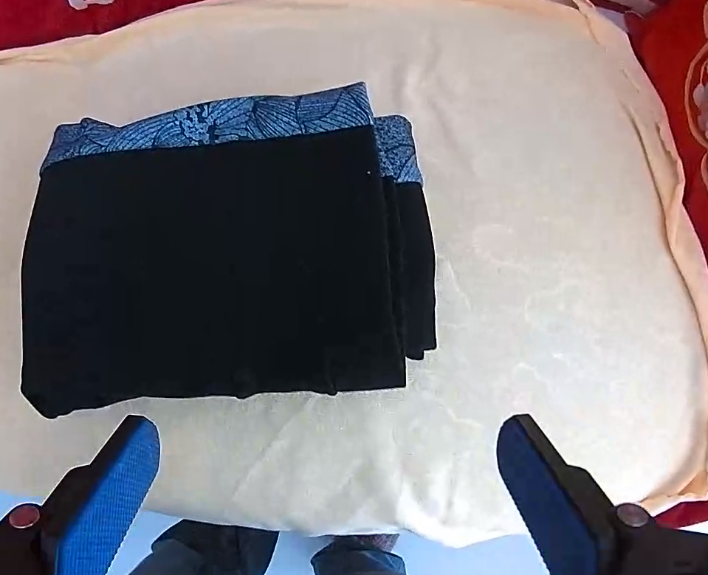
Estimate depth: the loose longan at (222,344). I don't see any loose longan in this image.
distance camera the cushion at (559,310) ~31.8 cm.
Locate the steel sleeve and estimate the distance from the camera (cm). I don't see any steel sleeve in this image.
